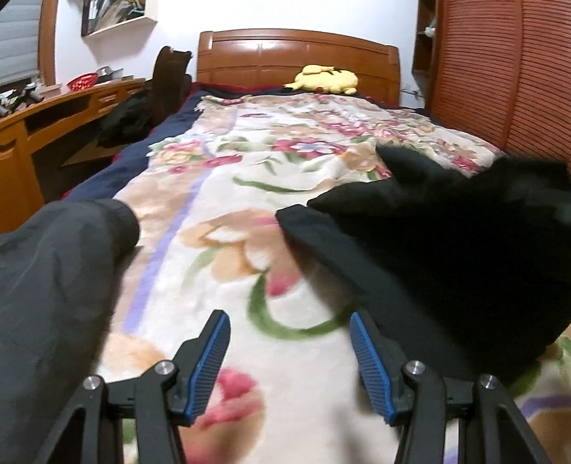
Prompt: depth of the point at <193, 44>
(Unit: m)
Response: 1.475

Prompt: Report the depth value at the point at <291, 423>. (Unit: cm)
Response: 13.3

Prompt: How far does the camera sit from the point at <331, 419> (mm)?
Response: 136

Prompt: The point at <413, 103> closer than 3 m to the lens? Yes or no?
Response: Yes.

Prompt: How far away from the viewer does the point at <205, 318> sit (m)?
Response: 0.209

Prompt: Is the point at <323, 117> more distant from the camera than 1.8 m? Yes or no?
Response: No.

